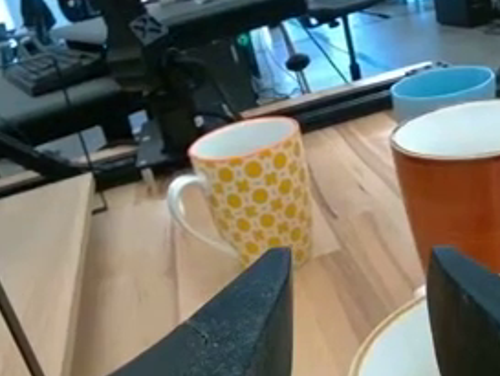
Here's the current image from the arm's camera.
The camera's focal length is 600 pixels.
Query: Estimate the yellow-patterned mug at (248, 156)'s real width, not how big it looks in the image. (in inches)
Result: Maybe 4.1 in.
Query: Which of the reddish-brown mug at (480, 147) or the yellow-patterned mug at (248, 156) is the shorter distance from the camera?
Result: The nearer one is the reddish-brown mug.
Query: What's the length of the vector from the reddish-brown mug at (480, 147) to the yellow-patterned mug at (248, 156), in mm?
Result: Roughly 170 mm.
